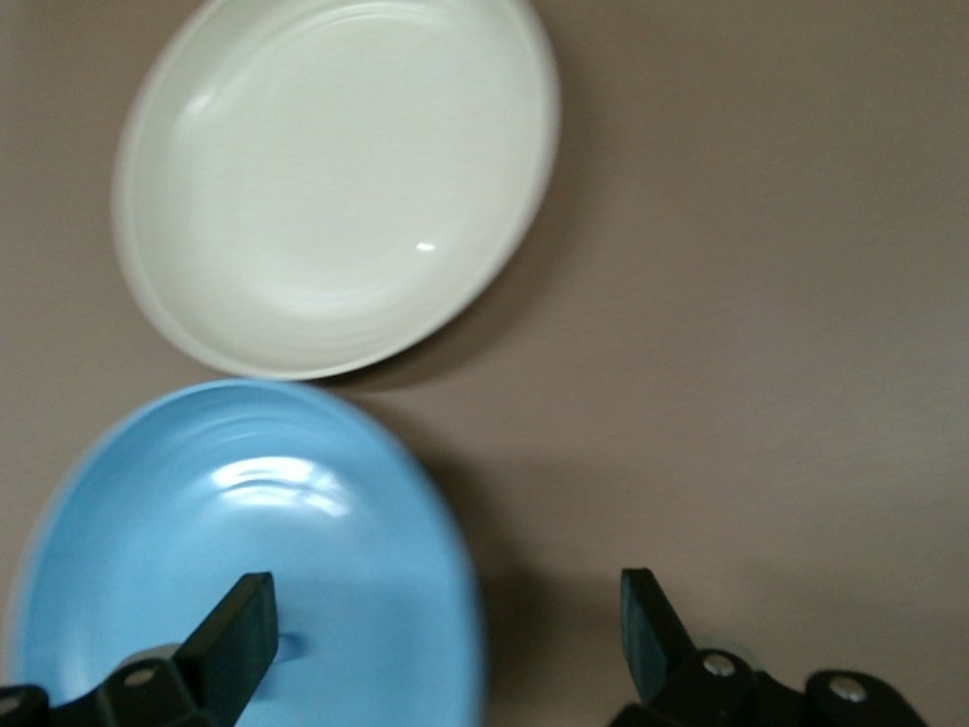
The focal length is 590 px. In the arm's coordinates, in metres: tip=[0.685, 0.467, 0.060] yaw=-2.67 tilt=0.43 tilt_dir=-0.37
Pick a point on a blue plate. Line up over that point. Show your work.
Blue plate: pixel (233, 477)
Where the gripper would land: (506, 553)
Error right in the picture ≈ -0.117 m
Error up in the picture ≈ 0.030 m
Picture right, in the arm's axes = (cos(yaw), sin(yaw)) = (cos(-2.67), sin(-2.67)) = (-0.891, -0.454)
Picture up, in the arm's axes = (-sin(yaw), cos(yaw)) = (0.454, -0.891)
Move = error right * picture right + error up * picture up = -0.117 * (-0.891, -0.454) + 0.030 * (0.454, -0.891) = (0.118, 0.026) m
New position = tip + move = (0.685, 0.467) + (0.118, 0.026) = (0.803, 0.493) m
Distance to move = sqrt(0.118^2 + 0.026^2) = 0.121 m
Already lined up (within 0.02 m)? 0.121 >= 0.02, so no
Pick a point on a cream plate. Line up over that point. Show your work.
Cream plate: pixel (335, 162)
Where the gripper would land: (506, 553)
Error right in the picture ≈ -0.078 m
Error up in the picture ≈ 0.175 m
Picture right, in the arm's axes = (cos(yaw), sin(yaw)) = (cos(-2.67), sin(-2.67)) = (-0.891, -0.454)
Picture up, in the arm's axes = (-sin(yaw), cos(yaw)) = (0.454, -0.891)
Move = error right * picture right + error up * picture up = -0.078 * (-0.891, -0.454) + 0.175 * (0.454, -0.891) = (0.149, -0.121) m
New position = tip + move = (0.685, 0.467) + (0.149, -0.121) = (0.834, 0.346) m
Distance to move = sqrt(0.149^2 + (-0.121)^2) = 0.192 m
Already lined up (within 0.02 m)? 0.192 >= 0.02, so no
